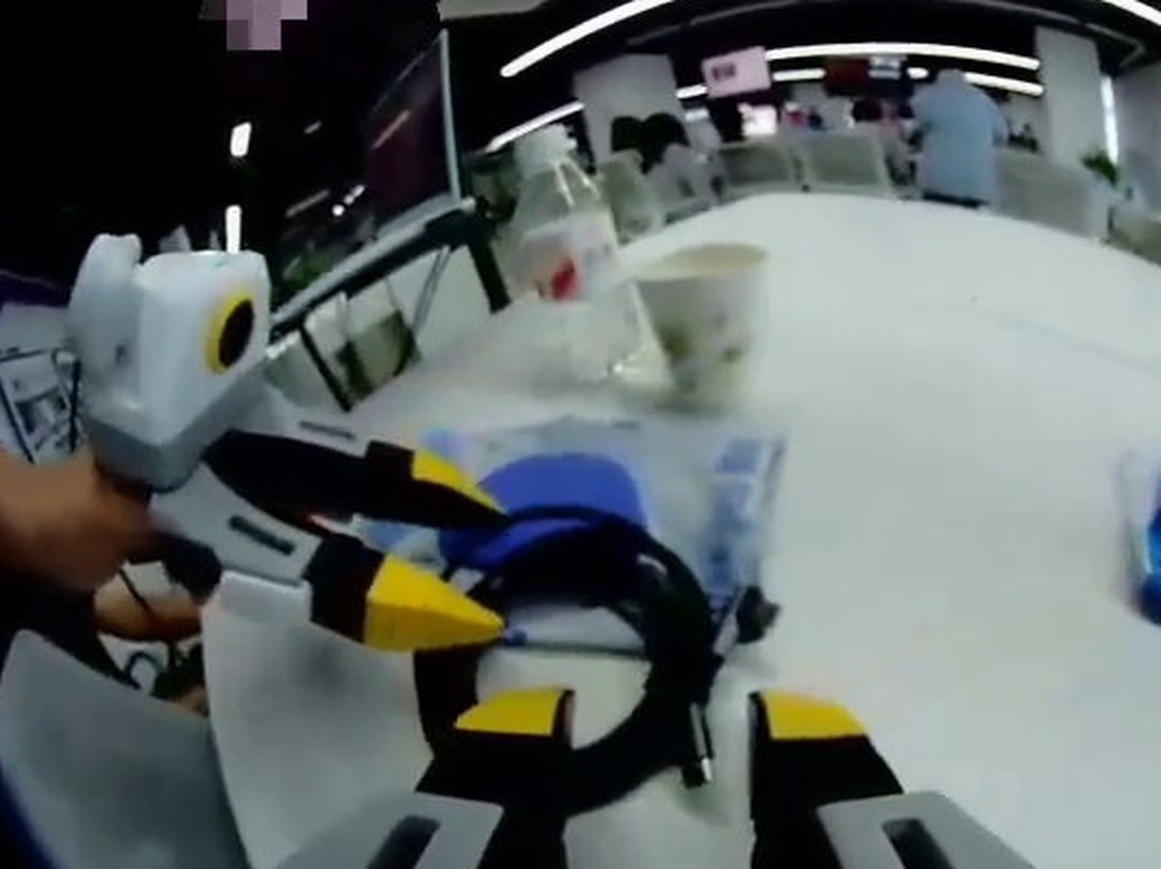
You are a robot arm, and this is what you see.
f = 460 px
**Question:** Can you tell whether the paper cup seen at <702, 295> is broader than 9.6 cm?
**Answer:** No

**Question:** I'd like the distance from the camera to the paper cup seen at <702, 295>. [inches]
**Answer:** Approx. 8.0 in

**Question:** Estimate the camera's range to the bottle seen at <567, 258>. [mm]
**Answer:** Approx. 251 mm

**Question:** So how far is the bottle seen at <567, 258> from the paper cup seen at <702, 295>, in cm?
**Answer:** Approx. 10.1 cm

